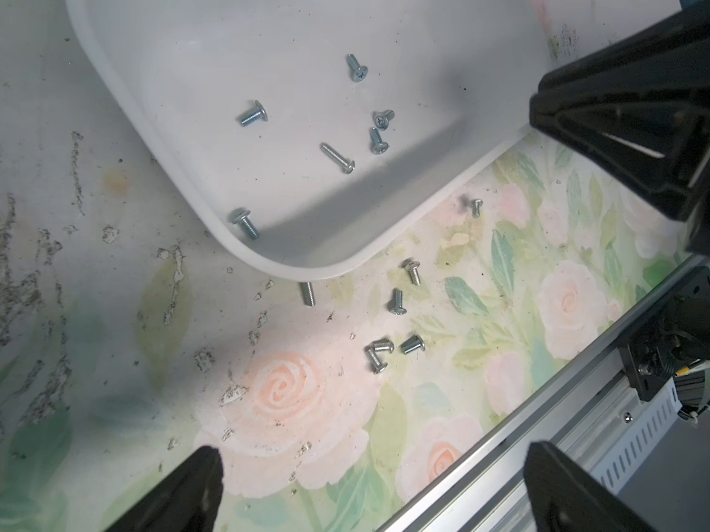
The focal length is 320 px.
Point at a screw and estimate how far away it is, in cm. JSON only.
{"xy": [348, 165], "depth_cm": 21.7}
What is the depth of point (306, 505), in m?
0.197
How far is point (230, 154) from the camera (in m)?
0.189
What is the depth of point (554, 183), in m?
0.312
